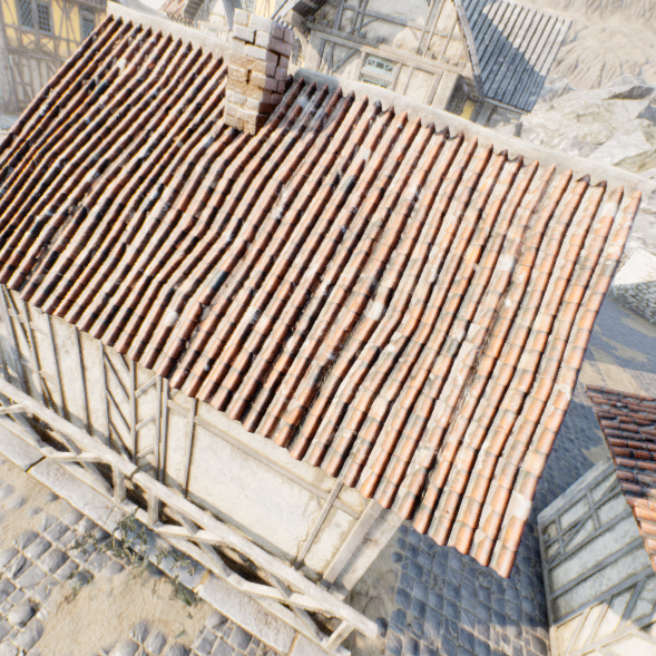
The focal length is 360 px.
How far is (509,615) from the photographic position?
19.0ft

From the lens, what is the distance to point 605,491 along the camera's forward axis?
5.93 metres

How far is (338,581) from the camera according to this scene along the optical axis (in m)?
4.57

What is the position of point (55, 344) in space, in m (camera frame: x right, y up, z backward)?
(-3.58, -0.22, -4.65)

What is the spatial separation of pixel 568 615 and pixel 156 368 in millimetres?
6931

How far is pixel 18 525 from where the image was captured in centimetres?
489

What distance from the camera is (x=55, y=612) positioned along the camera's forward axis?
4.34 metres

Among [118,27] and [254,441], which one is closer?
[254,441]

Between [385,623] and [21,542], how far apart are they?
5.08 meters

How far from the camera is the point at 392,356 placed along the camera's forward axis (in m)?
3.65

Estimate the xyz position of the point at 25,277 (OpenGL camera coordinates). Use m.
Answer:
(-3.66, 0.61, -4.25)

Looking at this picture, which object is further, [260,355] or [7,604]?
[7,604]

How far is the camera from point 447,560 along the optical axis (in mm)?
6195

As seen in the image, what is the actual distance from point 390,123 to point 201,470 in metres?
5.05

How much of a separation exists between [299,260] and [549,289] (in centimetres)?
271

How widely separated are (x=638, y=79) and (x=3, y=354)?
7135 centimetres

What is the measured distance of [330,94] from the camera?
4.65 m

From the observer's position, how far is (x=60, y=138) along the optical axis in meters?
4.78

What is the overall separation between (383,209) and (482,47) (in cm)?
1244

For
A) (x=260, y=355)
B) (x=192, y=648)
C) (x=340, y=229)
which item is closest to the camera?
(x=260, y=355)

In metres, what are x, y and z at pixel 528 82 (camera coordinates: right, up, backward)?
(6.65, 8.15, -11.68)

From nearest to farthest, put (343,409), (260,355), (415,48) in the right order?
(343,409), (260,355), (415,48)

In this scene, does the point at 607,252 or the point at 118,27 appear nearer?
the point at 607,252
